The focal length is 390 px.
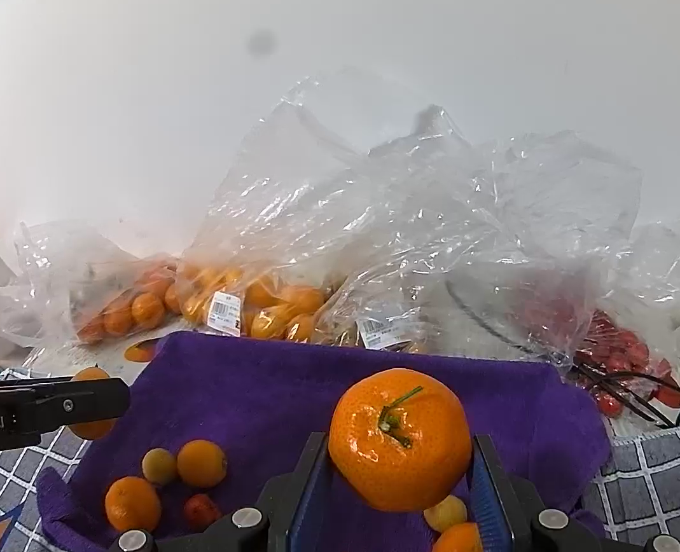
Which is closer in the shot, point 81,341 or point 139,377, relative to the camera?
point 139,377

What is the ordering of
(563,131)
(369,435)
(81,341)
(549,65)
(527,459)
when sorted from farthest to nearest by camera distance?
(81,341) → (563,131) → (549,65) → (527,459) → (369,435)

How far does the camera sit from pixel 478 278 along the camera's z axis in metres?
0.264

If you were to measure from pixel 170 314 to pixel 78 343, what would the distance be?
13.3 cm

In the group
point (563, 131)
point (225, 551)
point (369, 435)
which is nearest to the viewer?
point (225, 551)

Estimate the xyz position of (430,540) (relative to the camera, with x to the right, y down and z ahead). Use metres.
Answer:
(0.048, 0.149, 0.182)

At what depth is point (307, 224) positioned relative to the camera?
36.3cm

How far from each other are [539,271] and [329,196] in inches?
7.77

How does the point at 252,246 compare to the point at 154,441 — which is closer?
the point at 154,441

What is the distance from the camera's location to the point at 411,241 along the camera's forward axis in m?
0.300

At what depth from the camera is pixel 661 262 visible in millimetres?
283

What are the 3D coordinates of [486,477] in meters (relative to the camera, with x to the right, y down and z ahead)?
(0.036, 0.050, 0.084)

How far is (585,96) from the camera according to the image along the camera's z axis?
0.972 ft

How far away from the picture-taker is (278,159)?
329mm

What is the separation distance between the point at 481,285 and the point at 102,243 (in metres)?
0.375

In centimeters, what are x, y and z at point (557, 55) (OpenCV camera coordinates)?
(18.9, -22.1, 28.7)

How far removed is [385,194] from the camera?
12.91 inches

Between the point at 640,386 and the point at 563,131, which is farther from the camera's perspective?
the point at 563,131

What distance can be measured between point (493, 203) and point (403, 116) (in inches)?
7.63

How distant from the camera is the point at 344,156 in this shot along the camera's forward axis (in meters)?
0.332

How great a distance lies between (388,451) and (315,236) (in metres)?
0.284

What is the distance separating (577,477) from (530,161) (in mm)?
180

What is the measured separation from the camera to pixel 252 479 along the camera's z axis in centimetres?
23.4
